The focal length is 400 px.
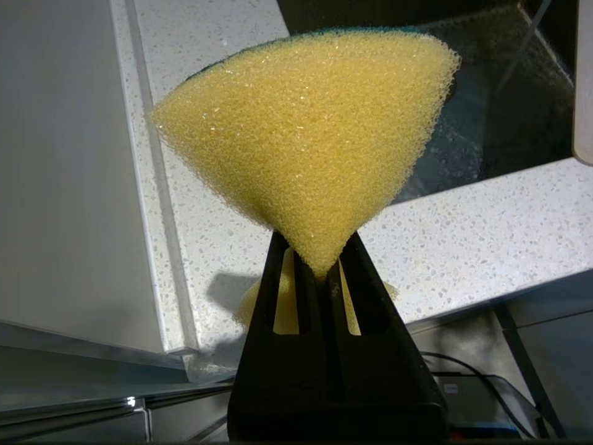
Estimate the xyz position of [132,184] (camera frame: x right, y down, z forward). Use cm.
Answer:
(-11.8, -2.7, 28.5)

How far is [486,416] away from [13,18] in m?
1.033

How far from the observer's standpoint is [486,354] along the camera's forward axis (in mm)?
1107

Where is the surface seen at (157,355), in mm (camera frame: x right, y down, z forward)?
(-84, 81, 239)

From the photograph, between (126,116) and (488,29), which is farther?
(488,29)

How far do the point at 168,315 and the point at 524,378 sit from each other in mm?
1130

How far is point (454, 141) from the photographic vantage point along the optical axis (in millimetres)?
634

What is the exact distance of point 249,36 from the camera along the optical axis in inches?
16.69

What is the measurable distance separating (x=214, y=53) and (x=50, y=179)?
11.35 inches

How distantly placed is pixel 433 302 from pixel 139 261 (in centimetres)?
22.7

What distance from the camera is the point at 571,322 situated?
878mm

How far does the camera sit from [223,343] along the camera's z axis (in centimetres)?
30.4

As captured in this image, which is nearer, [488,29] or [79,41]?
[79,41]

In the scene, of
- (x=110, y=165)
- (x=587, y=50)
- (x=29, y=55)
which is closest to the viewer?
(x=29, y=55)

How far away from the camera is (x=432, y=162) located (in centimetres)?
61.5

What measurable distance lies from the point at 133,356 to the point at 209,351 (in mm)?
95

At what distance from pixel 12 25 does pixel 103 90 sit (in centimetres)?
10.1

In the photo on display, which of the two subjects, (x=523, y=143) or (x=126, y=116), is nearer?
(x=126, y=116)

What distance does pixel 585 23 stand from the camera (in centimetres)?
44.2

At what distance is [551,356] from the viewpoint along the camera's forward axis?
3.159 ft

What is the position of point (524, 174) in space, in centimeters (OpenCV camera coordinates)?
(20.8, -4.4, 37.1)

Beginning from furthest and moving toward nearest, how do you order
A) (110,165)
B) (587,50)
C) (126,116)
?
(587,50)
(126,116)
(110,165)

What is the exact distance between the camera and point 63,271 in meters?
0.162
